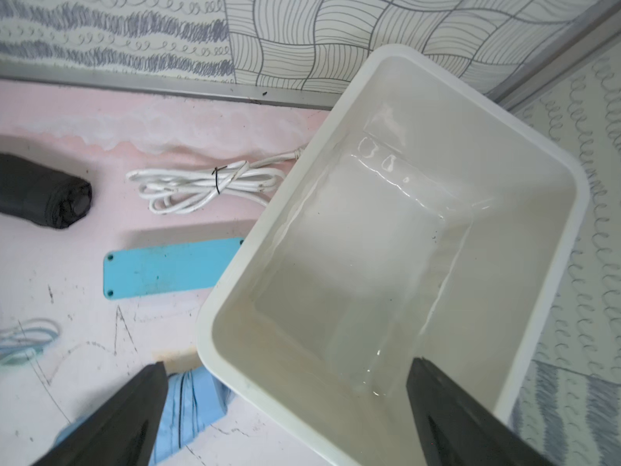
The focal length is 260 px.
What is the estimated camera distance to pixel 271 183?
31.3 centimetres

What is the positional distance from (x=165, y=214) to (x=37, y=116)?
211 millimetres

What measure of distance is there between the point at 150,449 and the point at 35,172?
1.087 ft

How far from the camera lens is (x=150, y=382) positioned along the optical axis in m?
0.081

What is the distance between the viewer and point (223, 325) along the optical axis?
20.1 centimetres

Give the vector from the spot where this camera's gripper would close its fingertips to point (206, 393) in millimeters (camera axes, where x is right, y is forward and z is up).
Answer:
(-100, 170, -107)

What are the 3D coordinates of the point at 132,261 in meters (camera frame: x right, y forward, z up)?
(-0.197, 0.269, -0.029)

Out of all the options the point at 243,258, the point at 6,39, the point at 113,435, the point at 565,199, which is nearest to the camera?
the point at 113,435

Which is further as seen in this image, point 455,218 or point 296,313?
point 455,218

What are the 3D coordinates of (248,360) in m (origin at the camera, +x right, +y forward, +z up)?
(-0.047, 0.193, -0.089)

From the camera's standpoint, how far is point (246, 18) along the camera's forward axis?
28.3 cm

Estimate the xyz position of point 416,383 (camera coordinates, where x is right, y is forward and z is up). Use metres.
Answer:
(0.036, 0.096, -0.048)

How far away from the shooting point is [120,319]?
0.285m

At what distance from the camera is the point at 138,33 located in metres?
0.291

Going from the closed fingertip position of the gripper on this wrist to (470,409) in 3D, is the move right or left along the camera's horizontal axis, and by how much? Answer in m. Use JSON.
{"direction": "right", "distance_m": 0.051}

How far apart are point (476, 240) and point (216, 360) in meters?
0.295

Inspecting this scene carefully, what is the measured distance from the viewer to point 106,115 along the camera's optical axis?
31.9 centimetres

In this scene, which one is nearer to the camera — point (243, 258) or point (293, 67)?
point (243, 258)

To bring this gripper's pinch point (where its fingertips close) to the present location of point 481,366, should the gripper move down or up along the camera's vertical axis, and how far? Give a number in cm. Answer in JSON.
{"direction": "down", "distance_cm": 5.0}

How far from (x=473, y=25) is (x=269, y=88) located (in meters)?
0.256

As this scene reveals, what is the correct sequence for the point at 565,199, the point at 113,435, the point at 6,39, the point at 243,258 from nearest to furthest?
the point at 113,435
the point at 243,258
the point at 565,199
the point at 6,39

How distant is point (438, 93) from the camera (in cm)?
24.6

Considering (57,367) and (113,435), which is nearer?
(113,435)

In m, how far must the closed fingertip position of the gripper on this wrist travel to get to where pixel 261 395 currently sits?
0.091

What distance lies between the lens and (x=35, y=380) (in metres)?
0.259

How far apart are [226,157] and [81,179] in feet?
0.560

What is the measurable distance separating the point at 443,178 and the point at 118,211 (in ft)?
1.305
